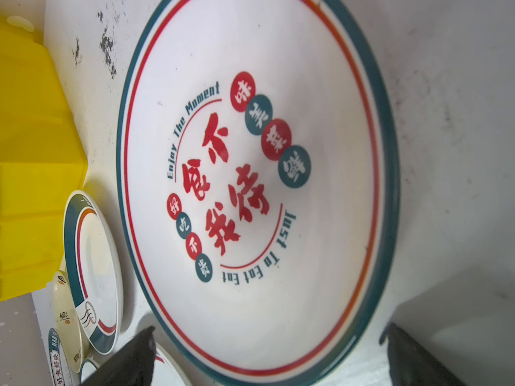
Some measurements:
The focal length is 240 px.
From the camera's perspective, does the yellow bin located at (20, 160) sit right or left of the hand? left
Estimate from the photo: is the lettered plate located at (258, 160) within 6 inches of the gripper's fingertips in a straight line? yes
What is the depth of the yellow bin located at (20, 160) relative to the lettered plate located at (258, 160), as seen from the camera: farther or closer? farther
